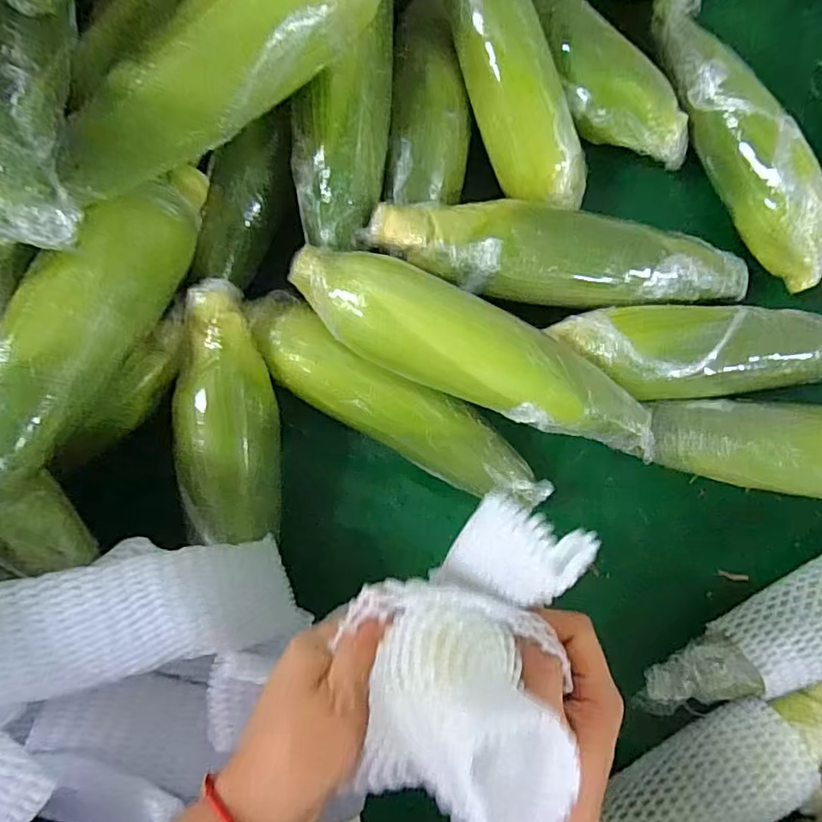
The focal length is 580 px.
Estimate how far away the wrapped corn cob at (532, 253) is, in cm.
39.6
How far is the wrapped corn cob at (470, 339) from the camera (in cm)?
36.3
